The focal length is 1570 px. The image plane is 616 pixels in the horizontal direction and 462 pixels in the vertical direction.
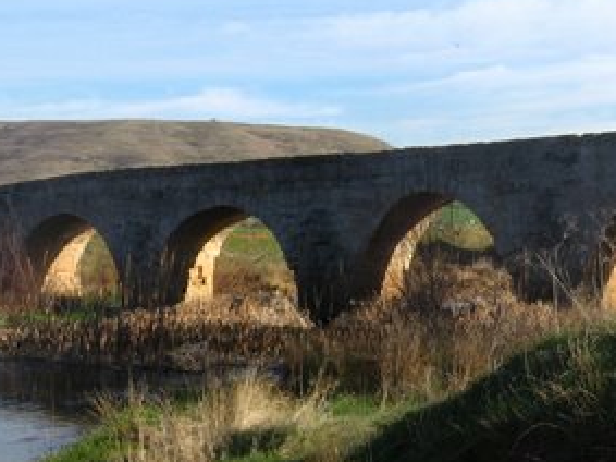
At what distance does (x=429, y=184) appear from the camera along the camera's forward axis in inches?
1160

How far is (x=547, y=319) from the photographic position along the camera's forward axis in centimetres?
1685

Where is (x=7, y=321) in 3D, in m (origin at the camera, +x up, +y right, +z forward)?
(-1.96, -6.47, 34.21)

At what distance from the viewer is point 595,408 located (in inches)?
345

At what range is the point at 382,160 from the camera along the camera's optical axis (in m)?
30.6

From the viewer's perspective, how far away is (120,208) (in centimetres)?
3882

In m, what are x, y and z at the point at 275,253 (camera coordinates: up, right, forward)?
(-0.68, -0.95, 46.60)

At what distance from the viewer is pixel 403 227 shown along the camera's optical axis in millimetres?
31486

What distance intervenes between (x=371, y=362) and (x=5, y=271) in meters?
22.5

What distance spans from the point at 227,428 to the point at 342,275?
61.5ft

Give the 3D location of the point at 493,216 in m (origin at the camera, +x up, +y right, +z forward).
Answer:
(0.24, 3.23, 27.34)

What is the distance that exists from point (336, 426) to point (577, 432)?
12.3 feet

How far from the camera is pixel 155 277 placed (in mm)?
37857

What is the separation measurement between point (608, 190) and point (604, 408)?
16538 mm

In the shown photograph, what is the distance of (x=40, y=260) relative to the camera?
145 ft

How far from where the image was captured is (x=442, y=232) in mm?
43274

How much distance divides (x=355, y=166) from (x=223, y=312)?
3896mm

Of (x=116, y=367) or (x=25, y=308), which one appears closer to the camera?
(x=116, y=367)

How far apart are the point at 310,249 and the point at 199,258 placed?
7.19 m
